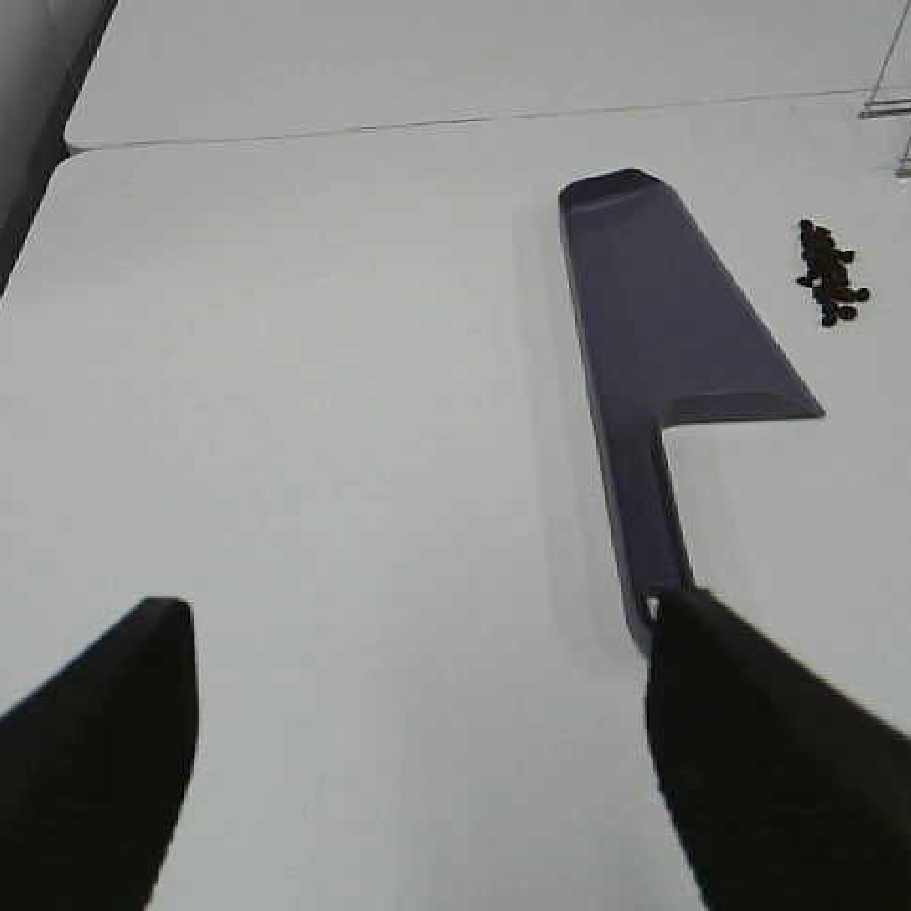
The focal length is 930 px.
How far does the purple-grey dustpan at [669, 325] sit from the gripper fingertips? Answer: ~435 mm
